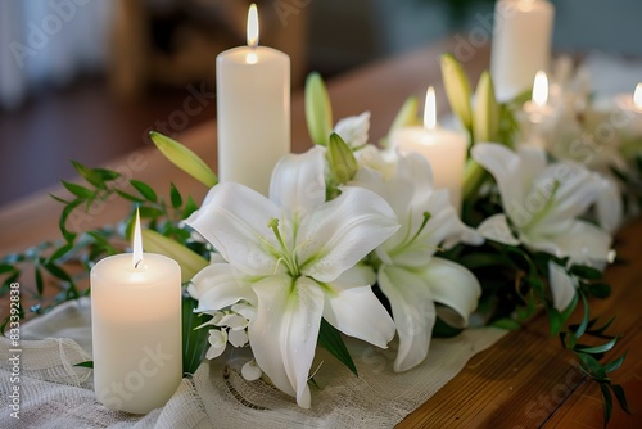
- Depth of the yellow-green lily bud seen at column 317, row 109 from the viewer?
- The yellow-green lily bud seen at column 317, row 109 sits 1.261 metres from the camera.
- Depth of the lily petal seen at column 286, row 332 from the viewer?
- The lily petal seen at column 286, row 332 sits 1.024 metres from the camera.
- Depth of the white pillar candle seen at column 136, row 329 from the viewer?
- The white pillar candle seen at column 136, row 329 sits 0.999 metres from the camera.
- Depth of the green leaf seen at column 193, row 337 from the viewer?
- The green leaf seen at column 193, row 337 sits 1.075 metres from the camera.
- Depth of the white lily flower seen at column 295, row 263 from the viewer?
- The white lily flower seen at column 295, row 263 sits 1.066 metres from the camera.
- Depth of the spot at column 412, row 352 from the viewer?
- The spot at column 412, row 352 sits 1.088 metres from the camera.
